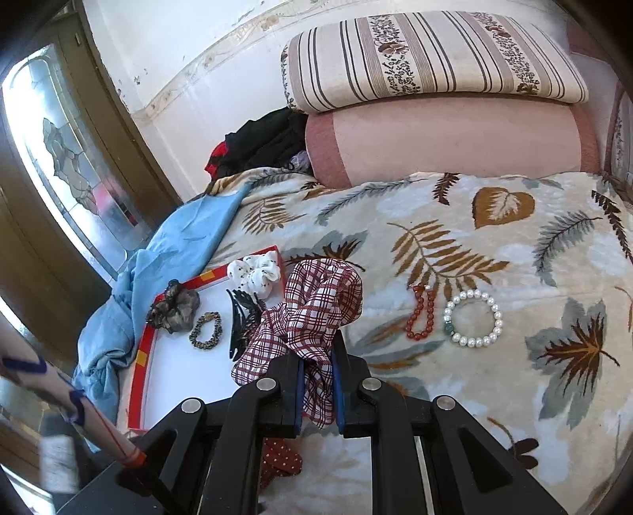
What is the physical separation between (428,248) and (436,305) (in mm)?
93

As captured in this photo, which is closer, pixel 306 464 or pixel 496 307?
pixel 306 464

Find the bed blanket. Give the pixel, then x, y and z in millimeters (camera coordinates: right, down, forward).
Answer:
[495,254], at (238, -26, 251)

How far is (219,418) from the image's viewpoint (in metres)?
0.062

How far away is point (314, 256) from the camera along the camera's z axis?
0.380 meters

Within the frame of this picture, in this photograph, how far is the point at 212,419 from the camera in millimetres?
61

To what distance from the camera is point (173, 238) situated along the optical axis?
61.8cm

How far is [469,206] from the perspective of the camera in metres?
0.327

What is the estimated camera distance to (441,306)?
0.242 m

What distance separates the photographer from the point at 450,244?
0.968 feet

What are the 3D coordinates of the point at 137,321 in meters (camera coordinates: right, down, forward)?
(-0.337, 0.091, 0.376)

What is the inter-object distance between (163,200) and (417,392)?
129.2 cm

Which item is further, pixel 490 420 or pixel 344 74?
pixel 344 74

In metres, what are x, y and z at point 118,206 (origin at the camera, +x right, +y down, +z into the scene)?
(-0.885, -0.308, 0.822)

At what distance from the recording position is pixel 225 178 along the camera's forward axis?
707 mm

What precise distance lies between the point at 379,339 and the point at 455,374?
0.090m

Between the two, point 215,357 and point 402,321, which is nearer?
point 402,321

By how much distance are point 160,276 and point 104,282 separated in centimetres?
60.9
